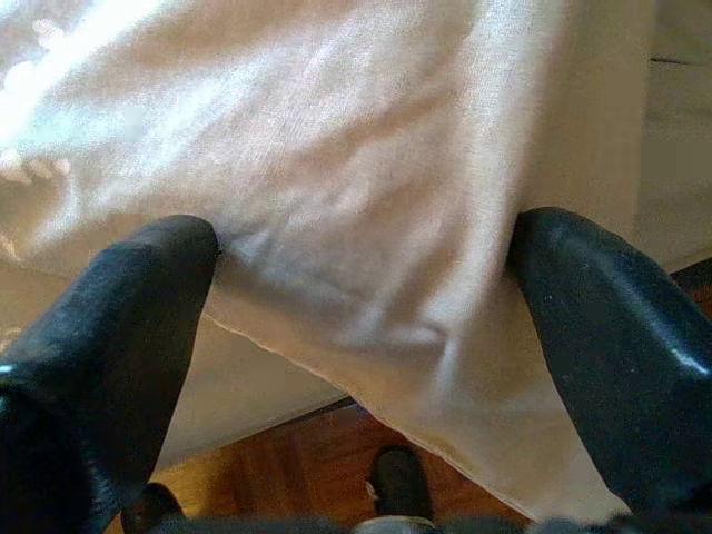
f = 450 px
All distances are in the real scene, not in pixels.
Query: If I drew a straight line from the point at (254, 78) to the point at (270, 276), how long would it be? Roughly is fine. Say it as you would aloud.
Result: four centimetres
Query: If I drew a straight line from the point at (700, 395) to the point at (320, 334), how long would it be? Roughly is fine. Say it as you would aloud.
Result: seven centimetres
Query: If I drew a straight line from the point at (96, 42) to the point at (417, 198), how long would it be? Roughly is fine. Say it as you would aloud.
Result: eight centimetres
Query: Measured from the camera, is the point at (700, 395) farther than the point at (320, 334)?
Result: no
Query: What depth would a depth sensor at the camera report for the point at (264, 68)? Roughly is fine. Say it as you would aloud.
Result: nine centimetres
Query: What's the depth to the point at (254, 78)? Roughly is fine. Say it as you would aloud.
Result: nine centimetres
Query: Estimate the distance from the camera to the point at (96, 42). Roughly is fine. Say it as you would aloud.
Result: ten centimetres
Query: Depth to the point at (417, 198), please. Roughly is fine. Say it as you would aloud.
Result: nine centimetres
